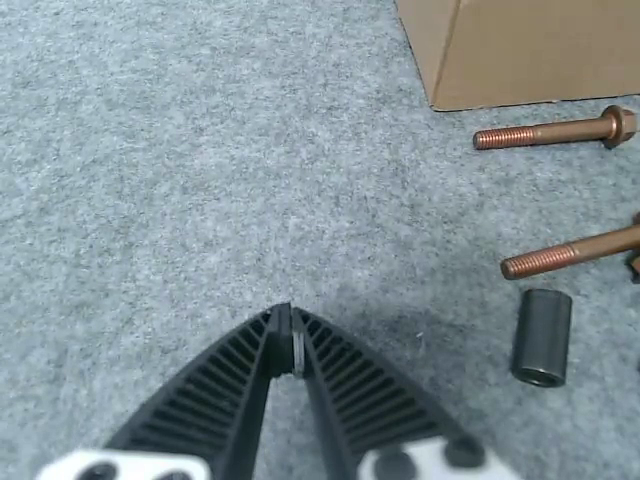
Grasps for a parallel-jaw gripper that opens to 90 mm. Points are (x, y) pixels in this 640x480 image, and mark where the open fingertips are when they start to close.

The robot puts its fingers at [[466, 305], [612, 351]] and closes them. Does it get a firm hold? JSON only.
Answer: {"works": true}

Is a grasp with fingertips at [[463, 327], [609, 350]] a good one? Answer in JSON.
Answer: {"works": true}

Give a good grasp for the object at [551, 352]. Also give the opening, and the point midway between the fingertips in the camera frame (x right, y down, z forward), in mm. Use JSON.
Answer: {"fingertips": [[482, 324], [590, 354]], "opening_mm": 41, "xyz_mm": [85, 39, 178]}

